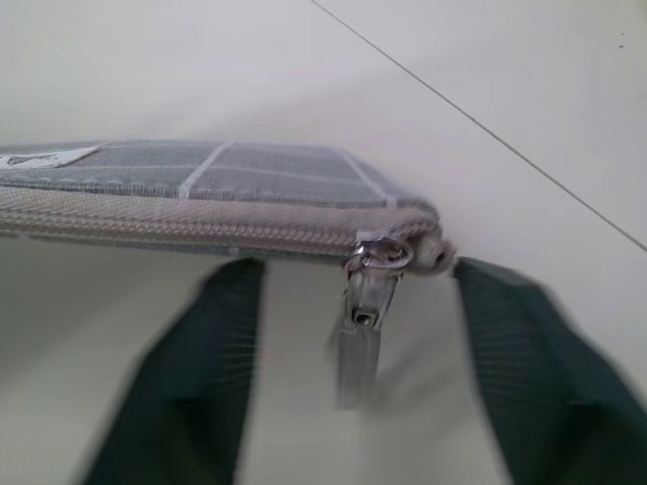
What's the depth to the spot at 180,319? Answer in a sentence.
The distance from the camera to the spot at 180,319 is 7.2 cm.

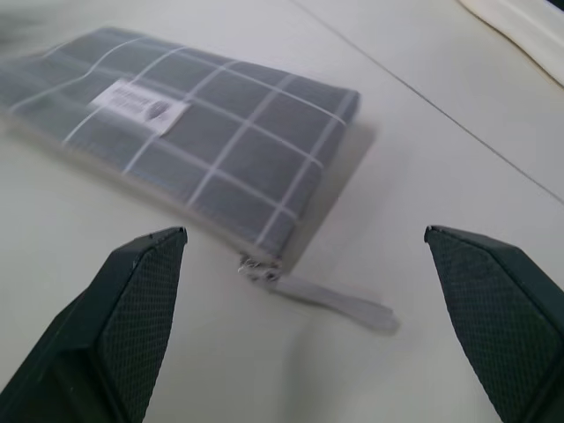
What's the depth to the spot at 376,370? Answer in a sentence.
The distance from the camera to the spot at 376,370 is 13.3 cm.

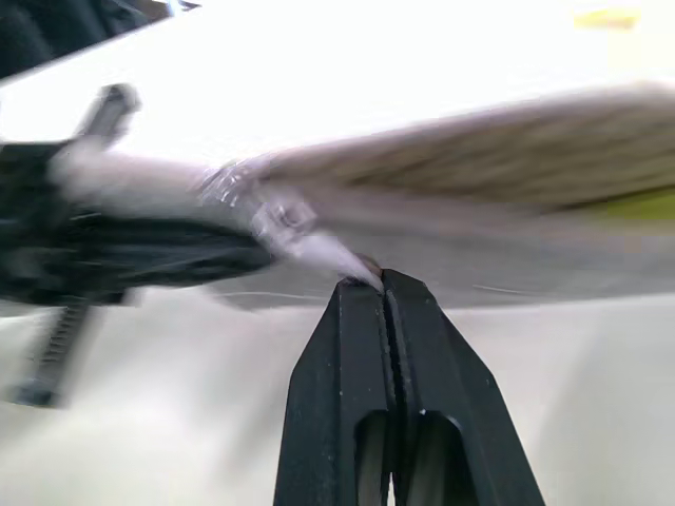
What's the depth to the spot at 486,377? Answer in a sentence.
The distance from the camera to the spot at 486,377 is 6.4 cm.

